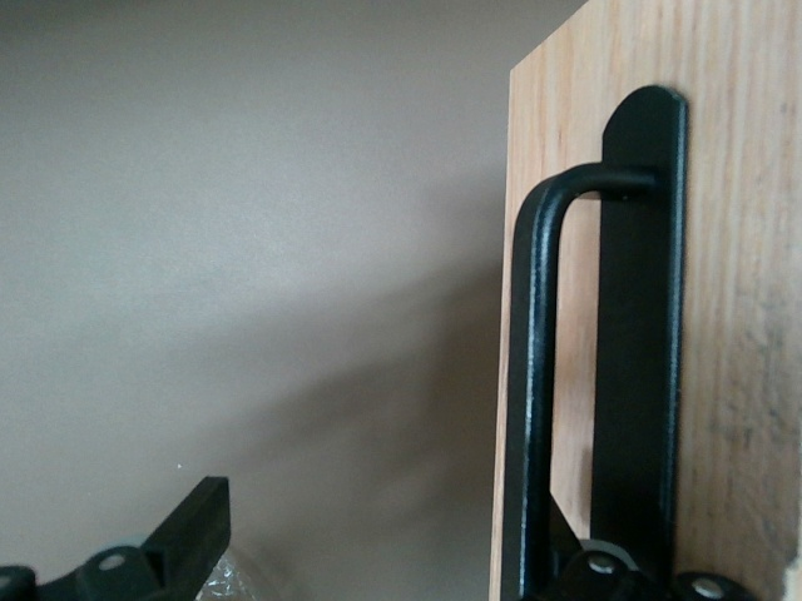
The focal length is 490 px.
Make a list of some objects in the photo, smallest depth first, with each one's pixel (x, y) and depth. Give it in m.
1. wooden door: [737, 64]; 0.096 m
2. black door handle: [639, 177]; 0.111 m

